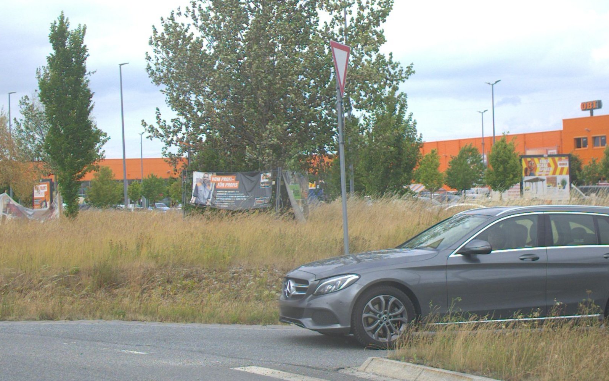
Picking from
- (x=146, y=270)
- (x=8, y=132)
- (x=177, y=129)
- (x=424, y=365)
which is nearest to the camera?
(x=424, y=365)

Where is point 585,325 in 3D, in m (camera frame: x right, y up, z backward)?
(2.37, -1.13, -11.07)

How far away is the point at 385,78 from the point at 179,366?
843 inches

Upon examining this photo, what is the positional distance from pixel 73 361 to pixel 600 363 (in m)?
4.99

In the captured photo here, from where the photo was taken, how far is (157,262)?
839 inches

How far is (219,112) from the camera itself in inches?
1273

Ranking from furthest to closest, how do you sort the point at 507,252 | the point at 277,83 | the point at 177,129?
the point at 177,129, the point at 277,83, the point at 507,252

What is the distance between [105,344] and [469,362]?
4565 mm

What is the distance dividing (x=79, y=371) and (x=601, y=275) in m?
5.62

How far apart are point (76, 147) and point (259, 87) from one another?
26.9 feet

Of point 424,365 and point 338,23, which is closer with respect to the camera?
point 424,365

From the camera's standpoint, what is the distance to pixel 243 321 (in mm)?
16841

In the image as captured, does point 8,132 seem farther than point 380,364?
Yes

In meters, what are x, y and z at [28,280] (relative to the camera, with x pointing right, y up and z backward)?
(-4.51, -1.45, -21.25)

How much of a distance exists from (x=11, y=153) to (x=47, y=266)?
1859 inches

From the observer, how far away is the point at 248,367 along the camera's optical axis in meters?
11.6

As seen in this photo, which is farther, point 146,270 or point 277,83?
point 277,83

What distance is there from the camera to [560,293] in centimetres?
1359

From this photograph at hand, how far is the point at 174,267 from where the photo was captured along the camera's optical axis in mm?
21003

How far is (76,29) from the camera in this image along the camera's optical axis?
131 feet

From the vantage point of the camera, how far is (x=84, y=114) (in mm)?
39791

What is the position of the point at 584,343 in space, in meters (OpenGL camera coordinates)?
(2.30, -1.25, -10.77)

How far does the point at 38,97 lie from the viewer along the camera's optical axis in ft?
153
